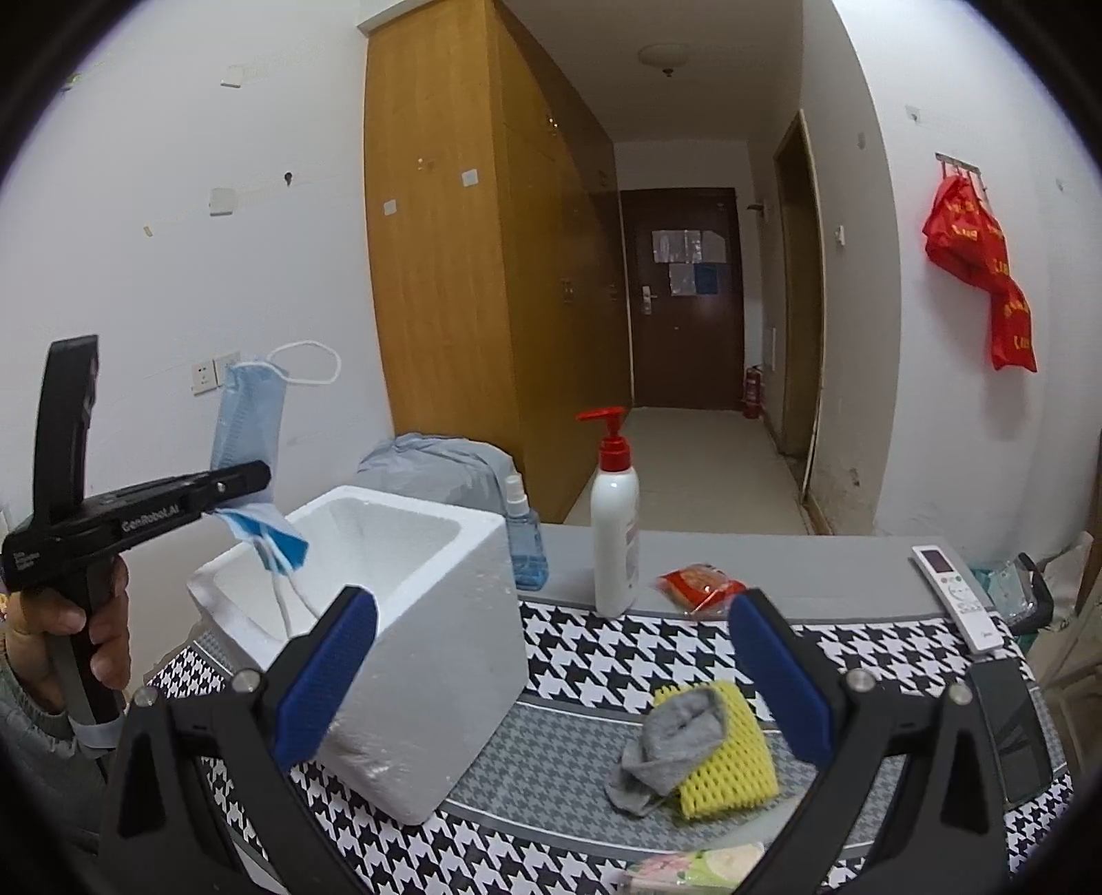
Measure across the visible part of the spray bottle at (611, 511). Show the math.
True size ≈ 4.3 cm
Edge pixels: (591, 514), (638, 509)
Size in the image = √((638 - 591)² + (514 - 509)²) = 47 px
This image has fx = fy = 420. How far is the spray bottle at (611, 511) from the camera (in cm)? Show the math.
Depth = focal length · true size / size in the image = 420 · 4.3 / 47 = 38.4 cm
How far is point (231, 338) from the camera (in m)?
0.933
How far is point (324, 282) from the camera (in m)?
1.243
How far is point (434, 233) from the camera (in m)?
1.319
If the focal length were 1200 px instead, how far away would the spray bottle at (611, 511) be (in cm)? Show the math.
Depth = focal length · true size / size in the image = 1200 · 4.3 / 47 = 109.8 cm
